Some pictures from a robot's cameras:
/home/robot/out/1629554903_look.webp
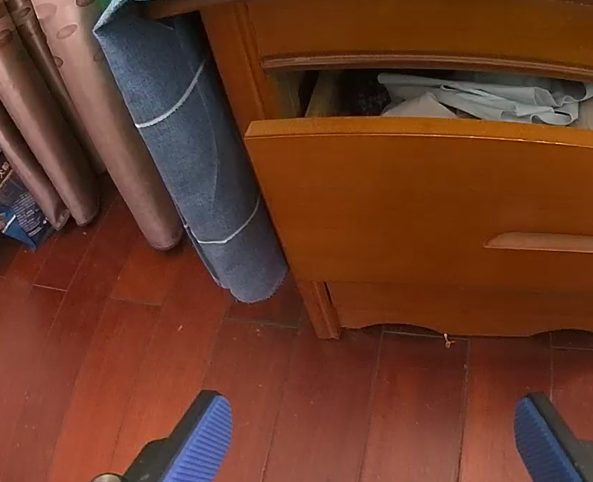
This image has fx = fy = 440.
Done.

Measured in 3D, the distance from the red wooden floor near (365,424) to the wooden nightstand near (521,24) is 0.483m.
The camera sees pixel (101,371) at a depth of 0.653m.
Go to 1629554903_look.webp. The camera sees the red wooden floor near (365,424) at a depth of 0.525m.
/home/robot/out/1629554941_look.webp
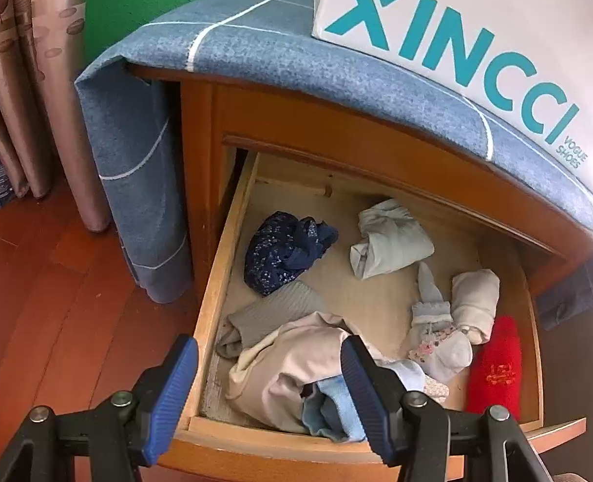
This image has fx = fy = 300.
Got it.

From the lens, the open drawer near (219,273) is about 0.228m away.
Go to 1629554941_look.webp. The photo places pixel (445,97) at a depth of 0.118m.
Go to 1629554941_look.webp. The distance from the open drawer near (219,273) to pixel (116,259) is 0.462m.
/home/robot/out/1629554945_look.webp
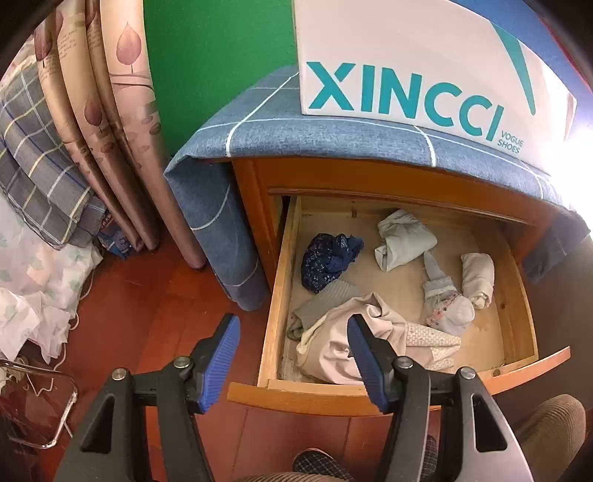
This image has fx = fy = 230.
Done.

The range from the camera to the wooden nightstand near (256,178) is 0.228m.
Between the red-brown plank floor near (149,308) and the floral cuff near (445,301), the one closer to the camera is the floral cuff.
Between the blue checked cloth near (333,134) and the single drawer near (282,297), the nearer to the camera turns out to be the blue checked cloth.
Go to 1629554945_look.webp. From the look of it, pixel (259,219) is 0.279m from the camera.
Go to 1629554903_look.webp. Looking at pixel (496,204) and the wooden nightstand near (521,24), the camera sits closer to the wooden nightstand near (521,24).
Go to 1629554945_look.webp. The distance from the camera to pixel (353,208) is 0.390m.
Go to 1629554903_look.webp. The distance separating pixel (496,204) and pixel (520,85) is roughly 0.104m.
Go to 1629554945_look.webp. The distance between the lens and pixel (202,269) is 0.699m.
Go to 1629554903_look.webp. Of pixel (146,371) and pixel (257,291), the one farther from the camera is pixel (146,371).
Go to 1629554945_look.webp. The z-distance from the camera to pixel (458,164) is 0.119m.
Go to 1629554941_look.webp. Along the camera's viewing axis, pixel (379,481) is 0.115m out.
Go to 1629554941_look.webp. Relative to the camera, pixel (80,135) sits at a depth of 0.382m.
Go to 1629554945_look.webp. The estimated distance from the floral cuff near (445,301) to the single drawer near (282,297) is 0.226m.
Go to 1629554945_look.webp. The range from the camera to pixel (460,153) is 0.121m.
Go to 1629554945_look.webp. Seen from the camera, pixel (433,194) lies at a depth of 0.210m.
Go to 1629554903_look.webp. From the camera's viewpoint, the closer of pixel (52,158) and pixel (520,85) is pixel (520,85).
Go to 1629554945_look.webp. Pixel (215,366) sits 0.081m from the camera.
